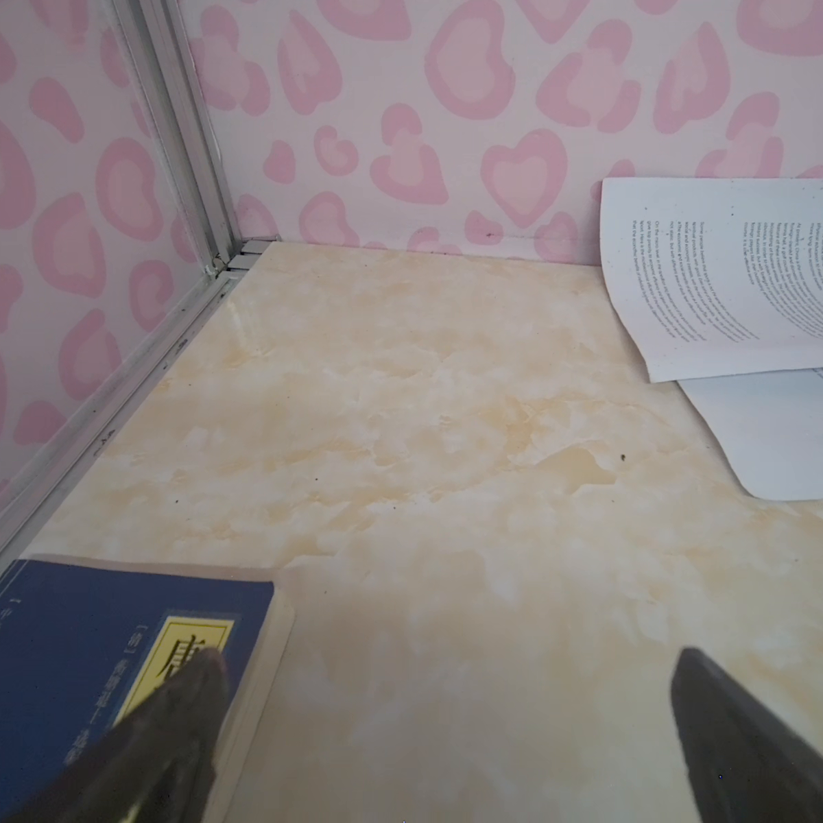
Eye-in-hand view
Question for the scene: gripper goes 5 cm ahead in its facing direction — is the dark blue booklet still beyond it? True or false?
True
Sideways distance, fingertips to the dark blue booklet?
Left 14.1 cm
